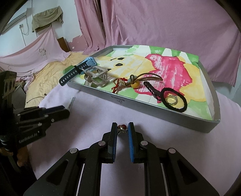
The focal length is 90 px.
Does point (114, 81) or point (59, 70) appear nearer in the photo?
point (114, 81)

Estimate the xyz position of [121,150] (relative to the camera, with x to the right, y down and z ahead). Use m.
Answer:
(0.000, 0.065, 0.112)

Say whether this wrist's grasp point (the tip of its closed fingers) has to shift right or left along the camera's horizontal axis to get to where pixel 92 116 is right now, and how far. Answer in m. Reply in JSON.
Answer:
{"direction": "left", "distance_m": 0.052}

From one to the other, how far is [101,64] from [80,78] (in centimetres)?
9.0

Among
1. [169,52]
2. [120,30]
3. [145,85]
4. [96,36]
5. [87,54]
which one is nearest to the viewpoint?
[145,85]

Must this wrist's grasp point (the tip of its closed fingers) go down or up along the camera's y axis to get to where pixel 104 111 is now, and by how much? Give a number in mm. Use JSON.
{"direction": "up", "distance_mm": 20}

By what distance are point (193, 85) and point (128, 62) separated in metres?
0.197

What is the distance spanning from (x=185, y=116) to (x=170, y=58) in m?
0.226

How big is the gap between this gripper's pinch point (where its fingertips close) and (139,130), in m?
0.026

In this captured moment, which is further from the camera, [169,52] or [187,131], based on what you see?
[169,52]

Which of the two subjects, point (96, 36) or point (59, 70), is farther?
point (96, 36)

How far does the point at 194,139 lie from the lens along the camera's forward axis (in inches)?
3.92

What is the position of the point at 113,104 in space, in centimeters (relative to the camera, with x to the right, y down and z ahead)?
(-1.4, 0.4, 16.5)

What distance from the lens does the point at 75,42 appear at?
160.0 cm

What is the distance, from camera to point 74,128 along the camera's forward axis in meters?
0.142

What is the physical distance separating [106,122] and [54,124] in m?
0.115

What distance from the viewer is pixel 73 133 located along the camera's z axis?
0.137 meters

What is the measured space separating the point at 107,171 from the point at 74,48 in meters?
2.506

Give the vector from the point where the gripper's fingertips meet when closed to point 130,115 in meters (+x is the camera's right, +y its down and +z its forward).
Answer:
(0.014, -0.015, 0.016)

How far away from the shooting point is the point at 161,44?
0.687 meters

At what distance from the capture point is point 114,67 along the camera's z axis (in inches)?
9.87

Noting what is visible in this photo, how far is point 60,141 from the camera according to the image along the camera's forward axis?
0.413ft

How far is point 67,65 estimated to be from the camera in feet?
4.345

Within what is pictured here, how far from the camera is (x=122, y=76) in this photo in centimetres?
21.5

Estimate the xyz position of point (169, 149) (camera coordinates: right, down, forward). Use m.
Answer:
(0.041, 0.041, 0.064)

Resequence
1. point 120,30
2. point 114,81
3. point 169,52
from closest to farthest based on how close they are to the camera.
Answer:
point 114,81
point 169,52
point 120,30

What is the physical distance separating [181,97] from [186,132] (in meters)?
0.068
